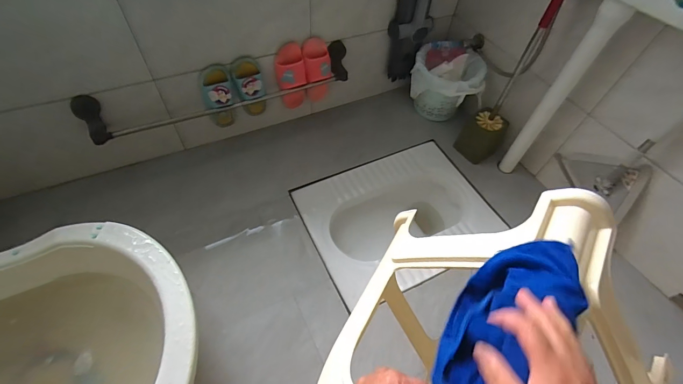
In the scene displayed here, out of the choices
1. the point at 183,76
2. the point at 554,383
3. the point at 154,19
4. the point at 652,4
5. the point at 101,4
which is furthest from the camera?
the point at 101,4

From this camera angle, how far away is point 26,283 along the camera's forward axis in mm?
838

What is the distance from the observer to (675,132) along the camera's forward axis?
2.486 feet

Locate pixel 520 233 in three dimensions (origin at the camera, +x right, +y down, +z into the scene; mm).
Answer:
(257, 59, 475)

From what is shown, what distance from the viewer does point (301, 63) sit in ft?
3.42

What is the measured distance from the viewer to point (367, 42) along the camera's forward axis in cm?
112.4

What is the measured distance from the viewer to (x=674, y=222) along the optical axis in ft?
2.78

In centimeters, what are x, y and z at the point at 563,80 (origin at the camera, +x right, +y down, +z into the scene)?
(62.0, -31.1, 92.2)

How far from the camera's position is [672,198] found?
0.83 metres

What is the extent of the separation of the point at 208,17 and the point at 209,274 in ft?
2.29

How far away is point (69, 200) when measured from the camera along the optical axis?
108.5cm

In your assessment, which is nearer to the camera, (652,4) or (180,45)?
(652,4)

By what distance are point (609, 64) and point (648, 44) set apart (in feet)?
0.29

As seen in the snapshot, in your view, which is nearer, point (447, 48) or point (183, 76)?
point (183, 76)

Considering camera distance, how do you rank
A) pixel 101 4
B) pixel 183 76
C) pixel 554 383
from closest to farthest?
pixel 554 383 → pixel 183 76 → pixel 101 4

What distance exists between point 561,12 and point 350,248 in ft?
2.93

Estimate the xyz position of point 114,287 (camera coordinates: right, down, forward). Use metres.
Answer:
(-0.638, 0.268, 0.931)

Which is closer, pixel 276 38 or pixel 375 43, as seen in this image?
pixel 276 38

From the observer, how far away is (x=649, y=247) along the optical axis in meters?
0.92

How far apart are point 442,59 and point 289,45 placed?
583mm

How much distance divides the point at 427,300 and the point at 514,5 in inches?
36.88

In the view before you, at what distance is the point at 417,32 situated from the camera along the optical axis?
1153 mm

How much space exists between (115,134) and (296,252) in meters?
0.60
